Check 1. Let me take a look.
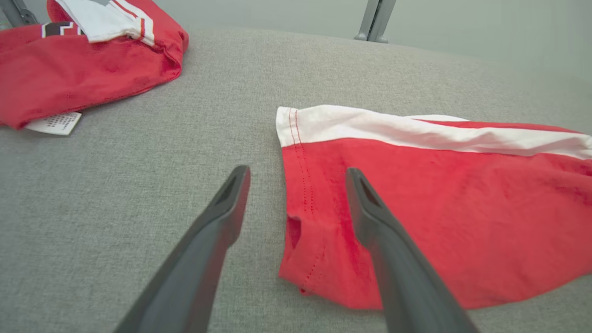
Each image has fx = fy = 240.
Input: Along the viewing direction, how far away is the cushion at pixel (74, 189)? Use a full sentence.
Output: The cushion at pixel (74, 189) is at a depth of 16.5cm.
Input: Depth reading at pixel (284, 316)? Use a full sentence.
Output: Looking through the camera, pixel (284, 316) is about 14.3cm away.
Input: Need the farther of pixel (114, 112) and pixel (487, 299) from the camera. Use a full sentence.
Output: Seen from the camera, of pixel (114, 112) and pixel (487, 299) the further one is pixel (114, 112).
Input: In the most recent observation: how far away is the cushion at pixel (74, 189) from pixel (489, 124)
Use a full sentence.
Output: Going straight from pixel (489, 124) to the cushion at pixel (74, 189) covers 34.8cm.
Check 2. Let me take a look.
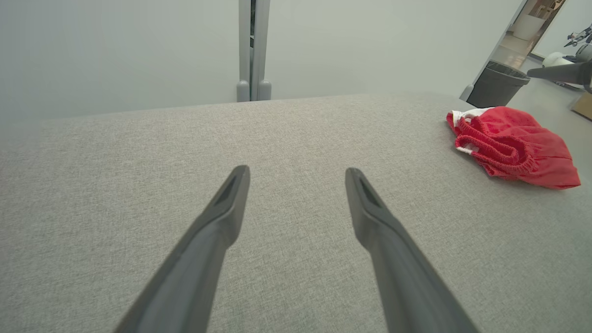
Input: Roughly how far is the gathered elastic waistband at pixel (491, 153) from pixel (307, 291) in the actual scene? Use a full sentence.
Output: Going straight from the gathered elastic waistband at pixel (491, 153) to pixel (307, 291) covers 31.9cm.
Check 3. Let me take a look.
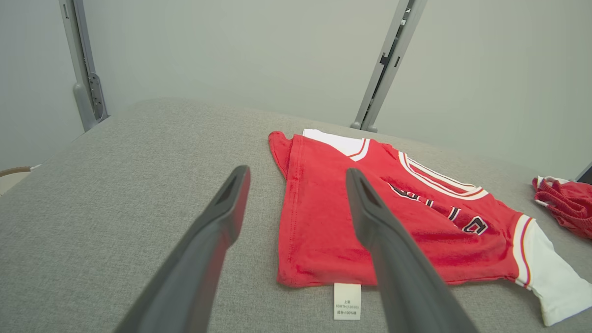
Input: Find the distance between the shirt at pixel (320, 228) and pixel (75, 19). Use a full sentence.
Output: The shirt at pixel (320, 228) and pixel (75, 19) sit about 95.1cm from each other.
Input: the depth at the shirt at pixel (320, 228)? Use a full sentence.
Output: The camera sees the shirt at pixel (320, 228) at a depth of 27.1cm.
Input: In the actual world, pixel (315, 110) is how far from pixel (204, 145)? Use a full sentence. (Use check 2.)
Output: Measured in 3D, the distance from pixel (315, 110) to pixel (204, 145) is 19.8cm.
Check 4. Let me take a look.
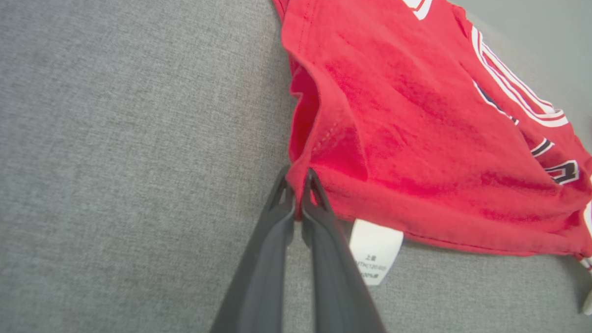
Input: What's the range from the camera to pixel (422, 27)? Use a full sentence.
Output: Pixel (422, 27) lies at roughly 18.6cm from the camera.
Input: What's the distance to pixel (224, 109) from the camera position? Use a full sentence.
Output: The estimated depth of pixel (224, 109) from the camera is 13.2cm.
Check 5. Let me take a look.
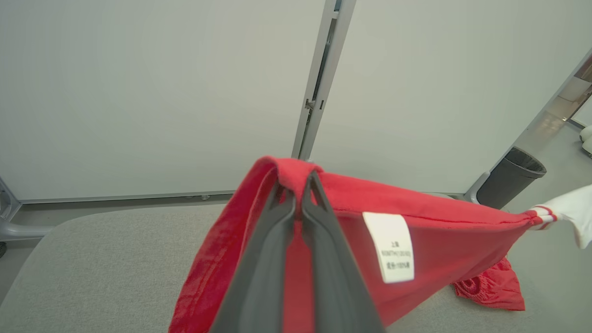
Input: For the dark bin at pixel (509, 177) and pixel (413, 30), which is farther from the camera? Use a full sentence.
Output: Ranking the dark bin at pixel (509, 177) and pixel (413, 30) by depth, the farther comes out as the dark bin at pixel (509, 177).
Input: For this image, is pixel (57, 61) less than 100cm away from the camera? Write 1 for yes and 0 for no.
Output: 1
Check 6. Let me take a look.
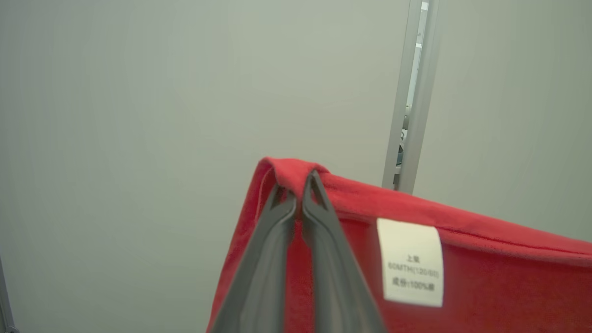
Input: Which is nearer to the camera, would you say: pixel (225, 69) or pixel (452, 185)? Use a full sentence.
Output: Of pixel (225, 69) and pixel (452, 185), the one in front from the camera's view is pixel (225, 69).
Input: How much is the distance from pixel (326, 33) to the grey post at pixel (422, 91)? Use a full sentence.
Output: The real-world distance between pixel (326, 33) and the grey post at pixel (422, 91) is approximately 28.6cm.
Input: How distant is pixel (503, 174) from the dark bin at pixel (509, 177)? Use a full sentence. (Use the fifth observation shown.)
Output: The direct distance between the dark bin at pixel (509, 177) and pixel (503, 174) works out to 3.6cm.
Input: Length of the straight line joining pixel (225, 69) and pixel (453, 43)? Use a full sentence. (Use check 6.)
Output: Pixel (225, 69) and pixel (453, 43) are 56.7cm apart.
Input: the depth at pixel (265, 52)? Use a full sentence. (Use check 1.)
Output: The z-distance from the camera to pixel (265, 52) is 30.9cm.
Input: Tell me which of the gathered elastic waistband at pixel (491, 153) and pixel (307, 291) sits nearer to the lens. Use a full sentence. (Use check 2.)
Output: Depth-wise, of the gathered elastic waistband at pixel (491, 153) and pixel (307, 291), the nearer is pixel (307, 291).
